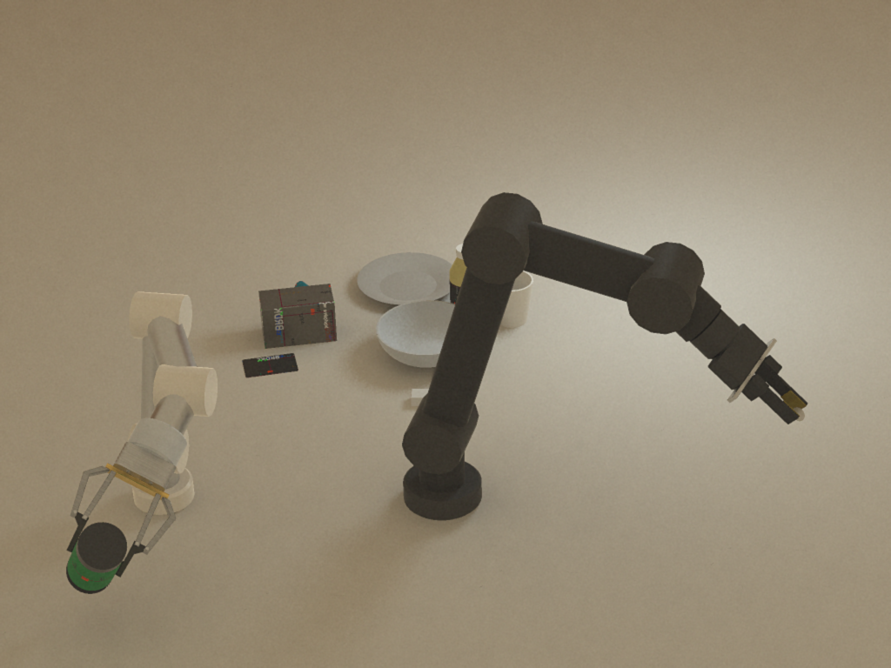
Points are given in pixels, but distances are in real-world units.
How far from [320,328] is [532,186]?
0.641 meters

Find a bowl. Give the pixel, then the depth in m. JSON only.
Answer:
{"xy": [415, 331], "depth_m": 3.274}

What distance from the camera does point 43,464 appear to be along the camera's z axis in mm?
3006

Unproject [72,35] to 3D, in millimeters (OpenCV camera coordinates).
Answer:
(-817, -655, 4340)

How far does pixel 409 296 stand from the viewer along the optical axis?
3381mm

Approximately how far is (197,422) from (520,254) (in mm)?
736

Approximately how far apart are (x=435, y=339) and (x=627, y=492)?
505 mm

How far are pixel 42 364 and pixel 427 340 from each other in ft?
2.070

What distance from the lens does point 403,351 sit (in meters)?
3.149

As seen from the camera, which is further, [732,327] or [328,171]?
[328,171]

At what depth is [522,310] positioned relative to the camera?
3.280 metres

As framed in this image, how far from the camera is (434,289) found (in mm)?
3398

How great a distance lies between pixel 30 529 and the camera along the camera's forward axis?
9.425ft

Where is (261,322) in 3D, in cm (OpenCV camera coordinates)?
(-30.6, -2.0, 329.6)

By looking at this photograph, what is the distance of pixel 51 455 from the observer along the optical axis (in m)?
3.025

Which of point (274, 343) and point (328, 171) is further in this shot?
point (328, 171)

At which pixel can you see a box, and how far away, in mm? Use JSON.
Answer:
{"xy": [298, 316], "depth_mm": 3237}

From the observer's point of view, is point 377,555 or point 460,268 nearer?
point 377,555

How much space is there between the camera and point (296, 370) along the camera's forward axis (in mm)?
3202
